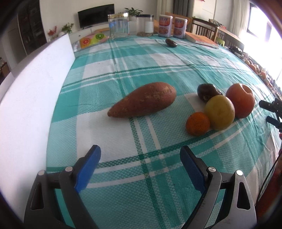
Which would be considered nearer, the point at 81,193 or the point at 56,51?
the point at 81,193

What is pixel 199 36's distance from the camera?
44.7cm

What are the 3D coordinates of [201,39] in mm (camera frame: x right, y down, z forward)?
(337, -421, 410)

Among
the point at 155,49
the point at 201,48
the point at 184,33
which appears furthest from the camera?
the point at 184,33

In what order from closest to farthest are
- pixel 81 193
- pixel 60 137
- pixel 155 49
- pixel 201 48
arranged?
1. pixel 81 193
2. pixel 60 137
3. pixel 155 49
4. pixel 201 48

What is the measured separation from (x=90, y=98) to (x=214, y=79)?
11.26 inches

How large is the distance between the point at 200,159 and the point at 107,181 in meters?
0.10

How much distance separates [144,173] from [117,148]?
4.3 centimetres

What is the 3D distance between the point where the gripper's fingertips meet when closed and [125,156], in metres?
0.02

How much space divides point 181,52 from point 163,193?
369 millimetres

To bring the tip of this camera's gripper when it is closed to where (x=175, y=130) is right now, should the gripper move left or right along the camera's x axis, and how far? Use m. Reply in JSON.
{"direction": "right", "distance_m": 0.048}

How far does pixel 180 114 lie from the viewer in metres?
0.15

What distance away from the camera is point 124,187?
0.10 m

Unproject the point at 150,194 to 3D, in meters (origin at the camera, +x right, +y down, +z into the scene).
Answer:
(0.012, 0.082, 0.093)

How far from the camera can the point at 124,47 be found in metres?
0.31

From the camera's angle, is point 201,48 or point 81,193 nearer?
point 81,193

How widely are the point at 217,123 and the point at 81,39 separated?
0.51m

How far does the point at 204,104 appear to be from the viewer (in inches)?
6.44

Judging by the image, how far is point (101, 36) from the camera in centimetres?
33.5

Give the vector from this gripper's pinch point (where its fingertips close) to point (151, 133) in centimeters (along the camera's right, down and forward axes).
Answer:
(1.6, -1.3, 0.4)

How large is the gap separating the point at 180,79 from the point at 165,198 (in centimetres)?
20.5

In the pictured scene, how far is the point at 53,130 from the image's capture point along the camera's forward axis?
132mm

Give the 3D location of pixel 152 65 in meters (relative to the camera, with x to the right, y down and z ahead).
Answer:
(0.029, -0.117, 0.230)

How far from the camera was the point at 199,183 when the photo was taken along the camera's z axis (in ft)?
0.21

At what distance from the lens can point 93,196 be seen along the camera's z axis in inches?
3.44

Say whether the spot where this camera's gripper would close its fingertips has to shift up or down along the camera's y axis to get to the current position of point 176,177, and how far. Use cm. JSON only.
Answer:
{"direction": "down", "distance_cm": 3.3}

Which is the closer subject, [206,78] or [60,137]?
[60,137]
